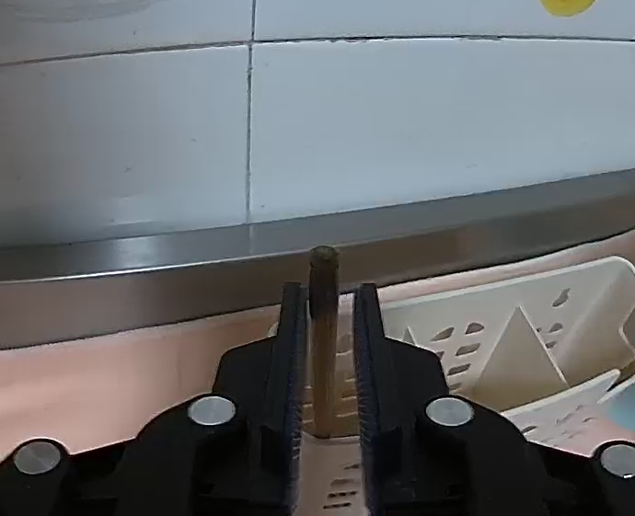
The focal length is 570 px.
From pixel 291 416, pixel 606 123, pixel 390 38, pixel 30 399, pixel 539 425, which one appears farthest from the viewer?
pixel 606 123

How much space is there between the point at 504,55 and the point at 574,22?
0.165ft

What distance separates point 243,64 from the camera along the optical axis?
25.0 cm

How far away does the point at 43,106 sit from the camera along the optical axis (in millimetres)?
234

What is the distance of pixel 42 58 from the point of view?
21.8 centimetres

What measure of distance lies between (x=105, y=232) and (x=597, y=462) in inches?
10.96

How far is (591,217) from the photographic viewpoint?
37.8 cm

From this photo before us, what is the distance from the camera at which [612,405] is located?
37.7 centimetres

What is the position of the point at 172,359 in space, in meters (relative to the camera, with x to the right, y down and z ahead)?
(-0.082, 0.060, 0.315)

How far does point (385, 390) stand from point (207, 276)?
0.224 m

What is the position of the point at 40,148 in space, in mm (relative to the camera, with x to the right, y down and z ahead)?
(-135, -49, 249)

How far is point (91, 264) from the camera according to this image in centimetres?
28.6

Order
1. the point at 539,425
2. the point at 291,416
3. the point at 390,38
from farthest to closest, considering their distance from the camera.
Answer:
the point at 390,38
the point at 539,425
the point at 291,416

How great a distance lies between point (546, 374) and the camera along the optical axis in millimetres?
281

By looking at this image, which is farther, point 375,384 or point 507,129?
point 507,129

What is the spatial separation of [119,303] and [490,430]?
0.845 ft

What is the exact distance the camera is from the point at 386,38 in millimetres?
261

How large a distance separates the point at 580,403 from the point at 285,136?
19.6 centimetres

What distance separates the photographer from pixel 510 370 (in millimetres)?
299

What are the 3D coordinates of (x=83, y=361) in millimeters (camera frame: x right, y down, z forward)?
(-136, 64, 310)

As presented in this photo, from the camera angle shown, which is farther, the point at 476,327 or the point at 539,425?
the point at 476,327

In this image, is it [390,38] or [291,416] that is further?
[390,38]

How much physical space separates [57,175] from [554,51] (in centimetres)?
28.3
